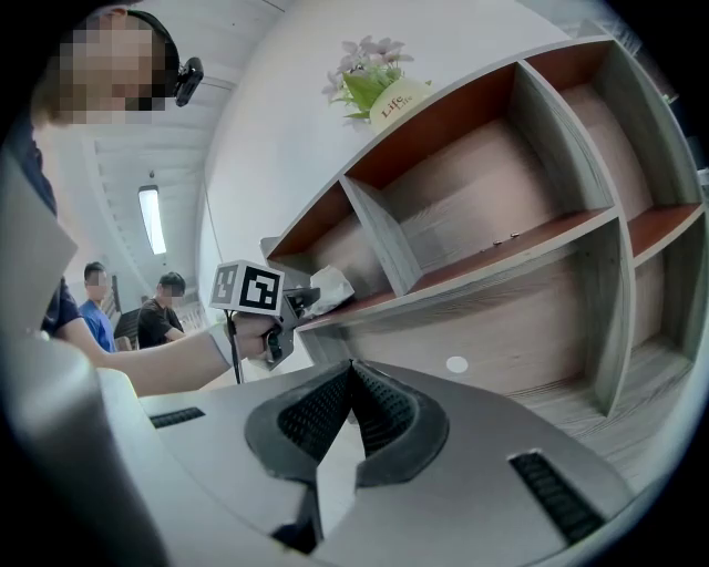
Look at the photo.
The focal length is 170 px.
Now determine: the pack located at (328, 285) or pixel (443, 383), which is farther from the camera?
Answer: The pack located at (328, 285) sits farther back.
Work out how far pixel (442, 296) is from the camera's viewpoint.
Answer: Maybe 31.0 cm.
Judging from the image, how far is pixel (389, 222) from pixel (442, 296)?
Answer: About 17.9 cm, straight-line.
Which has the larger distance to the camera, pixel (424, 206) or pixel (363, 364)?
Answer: Pixel (424, 206), I'd say.
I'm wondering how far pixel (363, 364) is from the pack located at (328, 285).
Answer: Just about 30.3 cm.
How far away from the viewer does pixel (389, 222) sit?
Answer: 29.8 cm from the camera.
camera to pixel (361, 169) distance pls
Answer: It's about 23.8 cm away.
